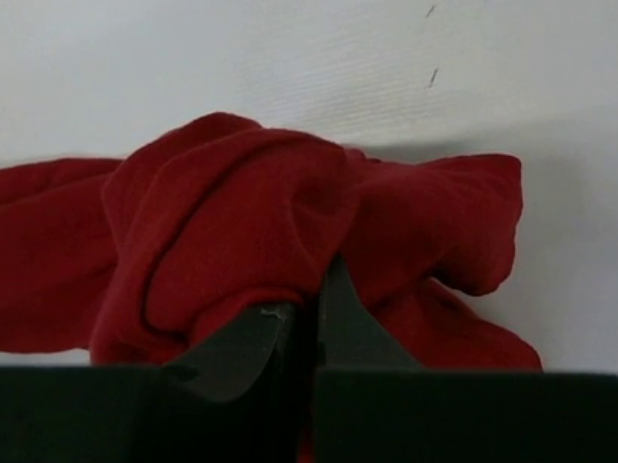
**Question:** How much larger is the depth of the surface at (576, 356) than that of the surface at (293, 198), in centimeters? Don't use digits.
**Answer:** Sixteen centimetres

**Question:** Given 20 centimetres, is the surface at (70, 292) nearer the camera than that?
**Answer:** Nope

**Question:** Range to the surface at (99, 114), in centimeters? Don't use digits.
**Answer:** Forty-one centimetres

